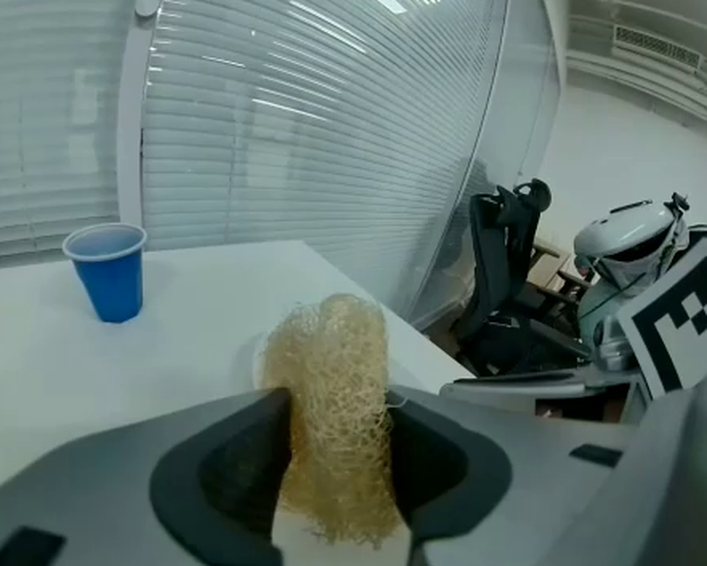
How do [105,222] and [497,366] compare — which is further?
[497,366]

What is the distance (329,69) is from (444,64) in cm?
44.0

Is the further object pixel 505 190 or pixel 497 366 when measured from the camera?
pixel 505 190

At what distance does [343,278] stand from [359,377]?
0.265m

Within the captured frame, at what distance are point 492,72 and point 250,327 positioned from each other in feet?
4.056

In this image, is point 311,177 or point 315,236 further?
point 315,236

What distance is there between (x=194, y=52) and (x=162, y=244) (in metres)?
0.312

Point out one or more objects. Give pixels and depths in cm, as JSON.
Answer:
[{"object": "scrubber", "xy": [331, 401], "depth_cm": 9.4}, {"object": "cup", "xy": [109, 273], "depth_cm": 13.4}]

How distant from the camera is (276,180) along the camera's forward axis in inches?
16.61

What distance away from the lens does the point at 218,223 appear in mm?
388

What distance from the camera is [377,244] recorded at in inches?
30.77

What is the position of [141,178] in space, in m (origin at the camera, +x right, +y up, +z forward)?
(-0.305, 0.149, 0.252)

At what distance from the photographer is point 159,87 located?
204 mm

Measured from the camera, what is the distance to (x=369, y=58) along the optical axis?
392mm

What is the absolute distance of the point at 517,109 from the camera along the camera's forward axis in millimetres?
1063

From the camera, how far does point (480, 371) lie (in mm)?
882

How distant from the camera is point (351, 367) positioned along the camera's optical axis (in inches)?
3.92

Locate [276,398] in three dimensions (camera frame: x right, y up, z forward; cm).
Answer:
(-3.2, -5.0, 9.5)
